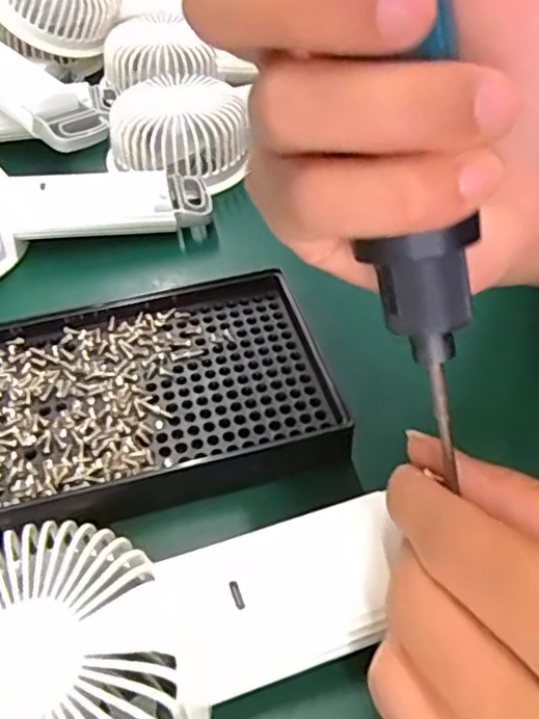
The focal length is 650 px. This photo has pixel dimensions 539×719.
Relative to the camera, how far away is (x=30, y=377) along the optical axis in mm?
262

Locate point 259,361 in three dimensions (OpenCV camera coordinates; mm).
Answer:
(-5, 0, 273)

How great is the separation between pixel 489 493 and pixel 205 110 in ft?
0.91

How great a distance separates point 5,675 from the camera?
17.3 centimetres

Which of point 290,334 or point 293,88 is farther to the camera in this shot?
point 290,334

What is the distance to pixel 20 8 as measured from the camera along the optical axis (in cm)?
39.0

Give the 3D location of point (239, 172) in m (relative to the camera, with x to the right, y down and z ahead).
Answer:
(-0.018, -0.109, 0.369)

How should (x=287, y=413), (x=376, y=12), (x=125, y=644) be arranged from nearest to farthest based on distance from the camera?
(x=376, y=12) < (x=125, y=644) < (x=287, y=413)

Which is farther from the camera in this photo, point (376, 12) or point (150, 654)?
point (150, 654)

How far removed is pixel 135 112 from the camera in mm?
361

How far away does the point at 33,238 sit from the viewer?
321mm

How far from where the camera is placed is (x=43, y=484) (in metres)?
0.23

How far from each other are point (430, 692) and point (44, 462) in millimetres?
147

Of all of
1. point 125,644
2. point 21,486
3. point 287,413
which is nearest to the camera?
point 125,644

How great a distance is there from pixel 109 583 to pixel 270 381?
0.10 meters

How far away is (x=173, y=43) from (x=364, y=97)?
32.6cm

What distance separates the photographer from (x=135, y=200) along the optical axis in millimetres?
322

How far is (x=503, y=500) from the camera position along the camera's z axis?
17.5 centimetres

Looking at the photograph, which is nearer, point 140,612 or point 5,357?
point 140,612

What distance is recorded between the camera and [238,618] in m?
0.19

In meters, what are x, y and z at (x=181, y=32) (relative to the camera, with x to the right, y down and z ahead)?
(-0.059, -0.219, 0.409)

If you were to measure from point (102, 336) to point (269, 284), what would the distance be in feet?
0.26

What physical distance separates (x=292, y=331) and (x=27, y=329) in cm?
11.4
